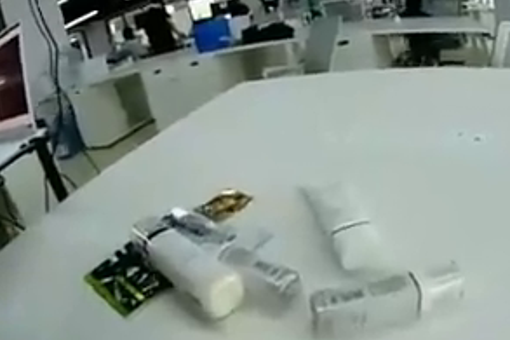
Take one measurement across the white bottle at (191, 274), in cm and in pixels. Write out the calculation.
Real size ≈ 4.4 cm
Opposite edges: (178, 290), (210, 255)
Apparent size = √((210 − 178)² + (290 − 255)²) = 47 px
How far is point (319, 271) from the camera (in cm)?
33.9
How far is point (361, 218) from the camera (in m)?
0.346
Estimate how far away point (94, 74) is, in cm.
342.9
